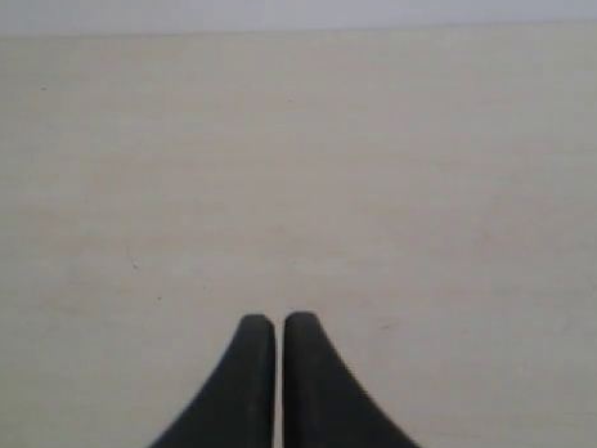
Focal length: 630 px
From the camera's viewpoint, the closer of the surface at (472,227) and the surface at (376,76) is the surface at (472,227).
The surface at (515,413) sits 29.7 centimetres from the camera.
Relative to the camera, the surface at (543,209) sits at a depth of 41.4 centimetres.
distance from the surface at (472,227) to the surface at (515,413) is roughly 13.5 centimetres
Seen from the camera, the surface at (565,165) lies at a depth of 45.3 centimetres.
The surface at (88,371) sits 32.3 centimetres from the camera.
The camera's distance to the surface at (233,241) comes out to 39.7 centimetres.
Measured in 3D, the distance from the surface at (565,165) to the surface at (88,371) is 34.2 centimetres.
